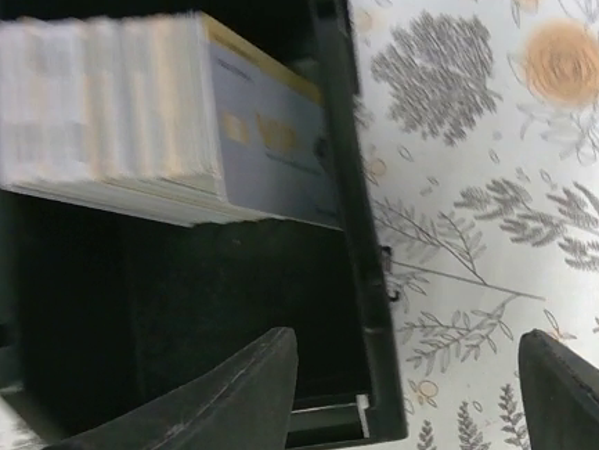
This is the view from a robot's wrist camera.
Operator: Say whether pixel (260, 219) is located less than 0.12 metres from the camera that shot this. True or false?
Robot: false
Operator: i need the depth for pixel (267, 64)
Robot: 0.230 metres
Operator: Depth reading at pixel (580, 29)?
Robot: 0.268 metres
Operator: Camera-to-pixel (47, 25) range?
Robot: 0.212 metres
